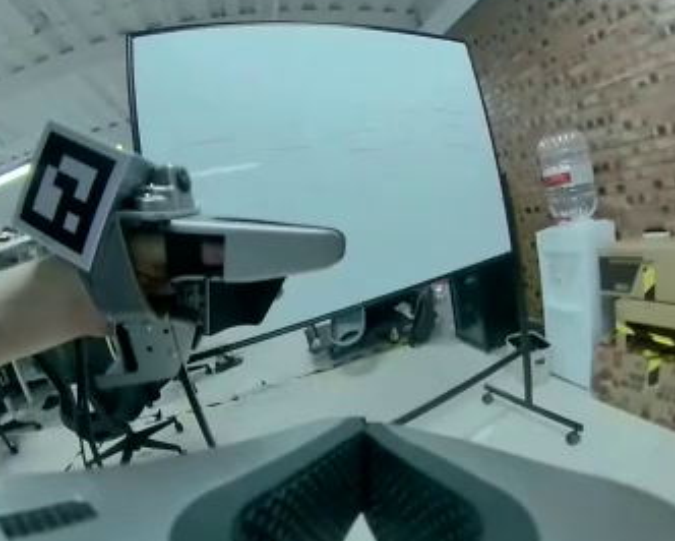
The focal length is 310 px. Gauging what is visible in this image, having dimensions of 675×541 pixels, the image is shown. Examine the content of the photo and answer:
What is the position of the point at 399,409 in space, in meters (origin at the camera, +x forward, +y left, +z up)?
(1.652, -0.344, -0.802)

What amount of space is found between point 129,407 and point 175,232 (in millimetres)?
1708

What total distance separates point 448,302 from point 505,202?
1.424 m

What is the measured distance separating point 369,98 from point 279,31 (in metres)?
0.342

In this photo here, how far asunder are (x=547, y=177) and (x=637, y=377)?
3.369 ft

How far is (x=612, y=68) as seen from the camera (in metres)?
0.978

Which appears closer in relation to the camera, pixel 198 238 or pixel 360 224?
pixel 198 238

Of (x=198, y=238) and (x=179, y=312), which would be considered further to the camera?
(x=179, y=312)

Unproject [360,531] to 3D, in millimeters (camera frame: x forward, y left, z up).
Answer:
(935, -68, -959)

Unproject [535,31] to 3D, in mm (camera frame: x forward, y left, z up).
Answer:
(1294, -1156, 1418)

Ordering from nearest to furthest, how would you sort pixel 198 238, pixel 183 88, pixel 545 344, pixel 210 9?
pixel 198 238 → pixel 183 88 → pixel 545 344 → pixel 210 9

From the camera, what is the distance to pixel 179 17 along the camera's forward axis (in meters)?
1.813

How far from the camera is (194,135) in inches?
28.02

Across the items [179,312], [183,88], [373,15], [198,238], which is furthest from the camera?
[373,15]

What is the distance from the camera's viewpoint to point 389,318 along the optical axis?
265.0 cm

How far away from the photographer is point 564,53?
1196mm

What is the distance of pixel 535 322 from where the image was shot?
77.88 inches

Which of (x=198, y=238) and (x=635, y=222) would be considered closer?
(x=198, y=238)

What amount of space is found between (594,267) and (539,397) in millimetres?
732

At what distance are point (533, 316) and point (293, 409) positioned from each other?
1814 mm

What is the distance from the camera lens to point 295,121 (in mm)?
795

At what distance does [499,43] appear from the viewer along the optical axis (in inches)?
62.16

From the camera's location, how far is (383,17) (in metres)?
2.251
